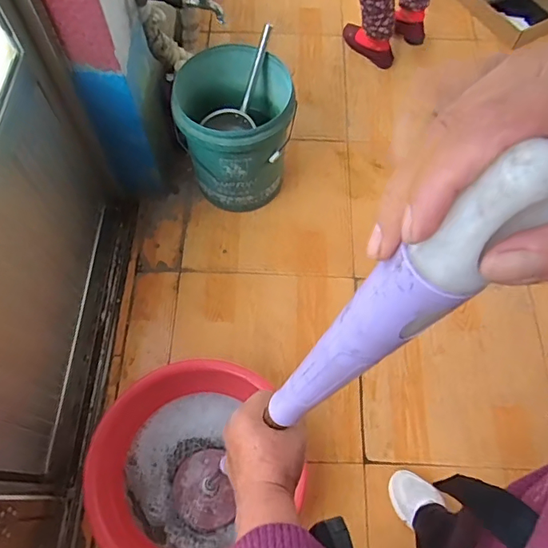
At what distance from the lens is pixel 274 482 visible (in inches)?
15.60

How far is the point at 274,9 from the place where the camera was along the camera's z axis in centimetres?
174.6

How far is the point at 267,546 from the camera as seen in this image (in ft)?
1.125

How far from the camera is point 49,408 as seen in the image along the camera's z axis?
1092mm

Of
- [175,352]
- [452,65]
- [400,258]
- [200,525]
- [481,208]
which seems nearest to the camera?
[481,208]

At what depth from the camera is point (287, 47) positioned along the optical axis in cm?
169.2

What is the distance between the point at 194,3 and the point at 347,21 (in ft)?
3.106

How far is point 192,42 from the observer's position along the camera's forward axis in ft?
5.171

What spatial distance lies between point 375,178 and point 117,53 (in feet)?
2.757

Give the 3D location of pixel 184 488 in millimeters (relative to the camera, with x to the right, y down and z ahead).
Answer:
(-195, 469, 1054)

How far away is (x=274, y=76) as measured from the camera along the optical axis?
1.265 meters

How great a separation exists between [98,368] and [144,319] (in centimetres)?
17.1

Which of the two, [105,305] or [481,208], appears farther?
[105,305]

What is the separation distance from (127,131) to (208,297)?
0.468 metres

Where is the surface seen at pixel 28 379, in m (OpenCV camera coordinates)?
(-0.510, 0.220, 1.001)

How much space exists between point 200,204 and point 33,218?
52.8 cm

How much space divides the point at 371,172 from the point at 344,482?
0.911 m

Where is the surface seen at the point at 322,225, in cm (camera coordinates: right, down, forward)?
(14.6, -14.6, 145.3)

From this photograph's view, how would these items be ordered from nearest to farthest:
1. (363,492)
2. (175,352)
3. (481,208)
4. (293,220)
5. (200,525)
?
(481,208) → (200,525) → (363,492) → (175,352) → (293,220)

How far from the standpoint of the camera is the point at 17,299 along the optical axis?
94.4cm

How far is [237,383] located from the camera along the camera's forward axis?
110.3 cm

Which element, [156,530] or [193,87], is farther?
[193,87]

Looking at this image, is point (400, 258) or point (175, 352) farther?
point (175, 352)
